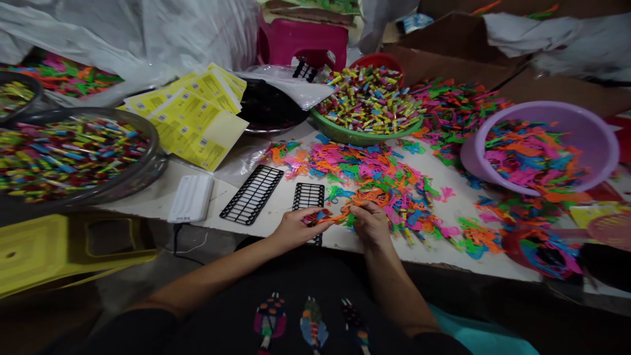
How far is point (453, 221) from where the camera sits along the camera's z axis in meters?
0.464

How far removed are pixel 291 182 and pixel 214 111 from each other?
316 millimetres

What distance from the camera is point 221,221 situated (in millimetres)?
375

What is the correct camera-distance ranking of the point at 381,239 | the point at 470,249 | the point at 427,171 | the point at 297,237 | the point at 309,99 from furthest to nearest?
the point at 427,171 > the point at 470,249 > the point at 309,99 > the point at 381,239 > the point at 297,237

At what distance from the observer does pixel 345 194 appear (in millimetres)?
452

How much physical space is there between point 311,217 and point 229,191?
270mm

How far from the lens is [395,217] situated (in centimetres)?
40.0

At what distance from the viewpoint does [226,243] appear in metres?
0.821

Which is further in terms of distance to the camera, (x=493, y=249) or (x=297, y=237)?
(x=493, y=249)

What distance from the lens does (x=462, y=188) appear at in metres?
0.516

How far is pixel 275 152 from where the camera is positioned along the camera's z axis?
0.462 metres

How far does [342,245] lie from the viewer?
389 mm

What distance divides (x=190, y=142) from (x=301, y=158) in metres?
0.305

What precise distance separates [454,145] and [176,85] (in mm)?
939

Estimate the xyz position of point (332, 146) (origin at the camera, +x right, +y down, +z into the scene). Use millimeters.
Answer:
(78, -132, 499)

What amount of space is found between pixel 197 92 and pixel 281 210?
478mm

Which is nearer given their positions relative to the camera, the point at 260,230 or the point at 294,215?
the point at 294,215

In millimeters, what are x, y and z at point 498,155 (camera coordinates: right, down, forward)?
(506, -77, 414)

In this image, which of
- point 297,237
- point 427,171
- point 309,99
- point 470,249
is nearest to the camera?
point 297,237

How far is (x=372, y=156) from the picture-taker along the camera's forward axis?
489 millimetres

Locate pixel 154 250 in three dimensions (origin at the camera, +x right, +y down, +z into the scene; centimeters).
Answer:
(-76.6, 47.9, 77.5)

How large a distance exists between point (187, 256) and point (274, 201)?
2.568 feet

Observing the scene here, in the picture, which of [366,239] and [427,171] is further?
[427,171]
